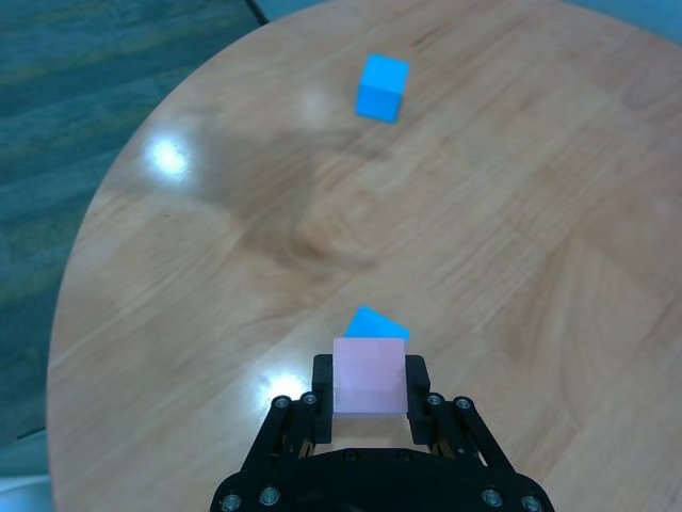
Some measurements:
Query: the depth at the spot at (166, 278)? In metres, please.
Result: I'd estimate 0.250 m.
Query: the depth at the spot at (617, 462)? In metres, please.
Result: I'd estimate 0.228 m.
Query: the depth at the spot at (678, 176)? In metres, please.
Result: I'd estimate 0.315 m.
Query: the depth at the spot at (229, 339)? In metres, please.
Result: I'd estimate 0.238 m.
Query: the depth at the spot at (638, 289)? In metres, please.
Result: I'd estimate 0.273 m.
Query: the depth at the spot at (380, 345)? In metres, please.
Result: I'd estimate 0.162 m.
